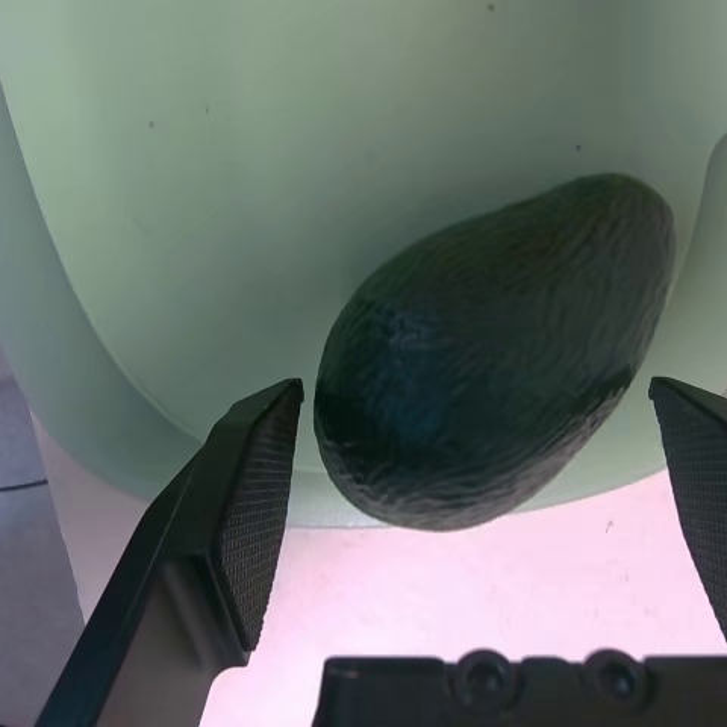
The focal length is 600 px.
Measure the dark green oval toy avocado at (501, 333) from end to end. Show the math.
Real size ~ 8.9 cm
Edge pixels: (349, 498), (640, 184)
Apparent size = sqrt((640 - 349)**2 + (498 - 184)**2) = 428 px
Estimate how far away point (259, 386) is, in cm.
15.3
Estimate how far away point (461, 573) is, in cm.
16.7
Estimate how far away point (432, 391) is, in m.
0.10
